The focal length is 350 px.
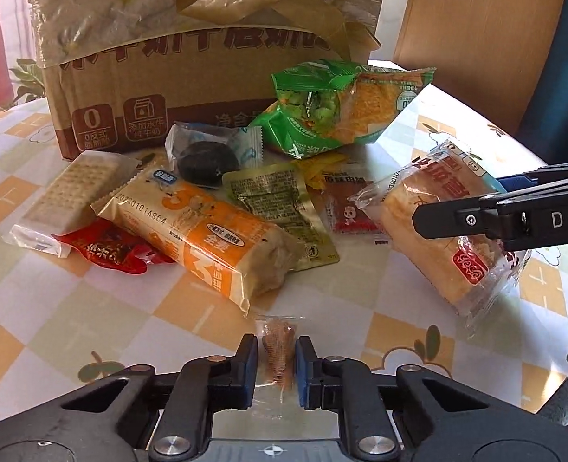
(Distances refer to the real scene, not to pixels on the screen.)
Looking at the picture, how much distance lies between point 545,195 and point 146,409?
6.33 inches

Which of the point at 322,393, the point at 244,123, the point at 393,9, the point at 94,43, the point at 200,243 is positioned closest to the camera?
the point at 322,393

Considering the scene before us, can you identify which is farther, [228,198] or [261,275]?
[228,198]

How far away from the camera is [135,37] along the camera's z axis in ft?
0.698

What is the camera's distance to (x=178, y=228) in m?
0.184

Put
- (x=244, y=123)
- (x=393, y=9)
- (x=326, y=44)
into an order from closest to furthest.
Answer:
(x=326, y=44), (x=244, y=123), (x=393, y=9)

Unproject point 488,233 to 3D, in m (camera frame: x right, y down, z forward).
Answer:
(0.094, -0.001, 0.140)

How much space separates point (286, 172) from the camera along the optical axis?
254 mm

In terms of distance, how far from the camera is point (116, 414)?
64 mm

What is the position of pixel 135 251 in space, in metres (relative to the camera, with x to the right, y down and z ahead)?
(-0.083, 0.010, 0.182)

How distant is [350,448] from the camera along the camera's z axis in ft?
0.189

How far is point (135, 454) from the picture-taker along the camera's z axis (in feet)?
0.170

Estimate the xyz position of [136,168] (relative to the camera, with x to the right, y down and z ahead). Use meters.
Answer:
(-0.121, -0.053, 0.268)

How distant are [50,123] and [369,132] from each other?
34.6 cm

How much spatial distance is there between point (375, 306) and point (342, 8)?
0.246m

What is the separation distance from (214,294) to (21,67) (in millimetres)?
926

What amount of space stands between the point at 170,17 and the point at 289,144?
0.140m

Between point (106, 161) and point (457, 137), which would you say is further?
point (457, 137)

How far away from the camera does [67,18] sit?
0.179 meters

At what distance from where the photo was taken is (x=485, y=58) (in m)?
0.547

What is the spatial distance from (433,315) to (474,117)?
41.2cm

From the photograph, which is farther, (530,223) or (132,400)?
(530,223)

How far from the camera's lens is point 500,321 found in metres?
0.196
